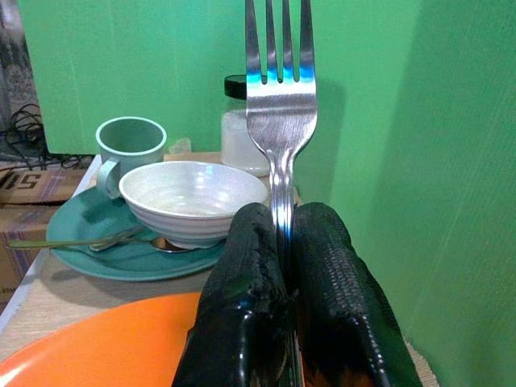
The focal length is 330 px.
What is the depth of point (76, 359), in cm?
21.7
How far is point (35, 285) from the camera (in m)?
0.284
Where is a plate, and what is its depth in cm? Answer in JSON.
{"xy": [90, 215], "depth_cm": 35.4}
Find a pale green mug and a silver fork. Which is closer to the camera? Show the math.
Pale green mug: pixel (131, 141), depth ~ 40.1 cm
Silver fork: pixel (282, 108), depth ~ 11.4 cm
Comparison: 11.4 < 40.1
Closer to the camera: silver fork
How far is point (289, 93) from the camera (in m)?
0.115
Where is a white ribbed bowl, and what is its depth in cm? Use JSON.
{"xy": [187, 201], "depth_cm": 35.1}
